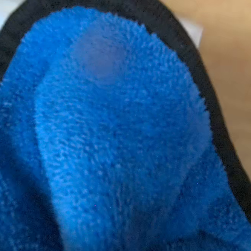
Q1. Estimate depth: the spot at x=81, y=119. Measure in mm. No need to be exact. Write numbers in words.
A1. Seventy-four millimetres

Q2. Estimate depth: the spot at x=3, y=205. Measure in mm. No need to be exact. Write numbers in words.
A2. Seventy-three millimetres

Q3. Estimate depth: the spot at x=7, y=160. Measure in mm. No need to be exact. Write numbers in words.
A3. Seventy-eight millimetres

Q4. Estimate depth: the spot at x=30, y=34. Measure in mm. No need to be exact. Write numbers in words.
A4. Ninety millimetres

